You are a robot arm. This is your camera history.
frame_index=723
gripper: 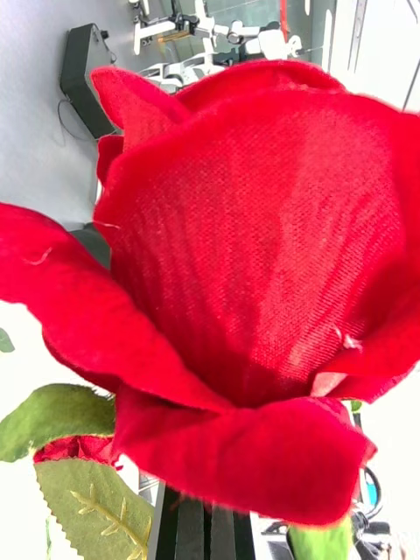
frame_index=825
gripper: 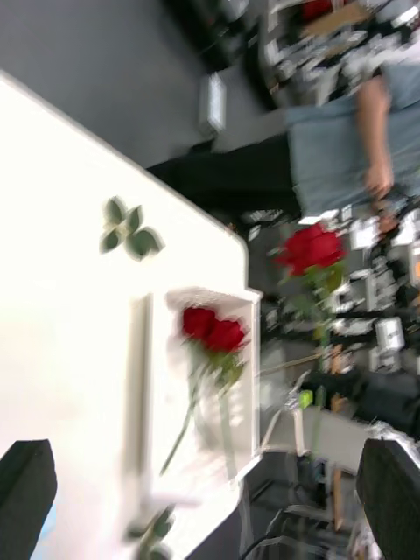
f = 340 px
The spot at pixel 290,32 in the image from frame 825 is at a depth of 14.0ft.
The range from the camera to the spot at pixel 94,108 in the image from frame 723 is 7.3ft.
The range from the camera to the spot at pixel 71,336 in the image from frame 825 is 1.5ft.
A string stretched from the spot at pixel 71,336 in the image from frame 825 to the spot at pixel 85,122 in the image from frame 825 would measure 4.3ft.
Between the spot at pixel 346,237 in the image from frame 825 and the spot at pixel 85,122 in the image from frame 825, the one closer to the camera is the spot at pixel 85,122 in the image from frame 825.
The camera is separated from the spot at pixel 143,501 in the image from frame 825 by 1.9ft.
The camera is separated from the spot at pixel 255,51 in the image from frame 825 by 10.0ft.
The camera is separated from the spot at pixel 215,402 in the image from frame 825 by 2.6ft.
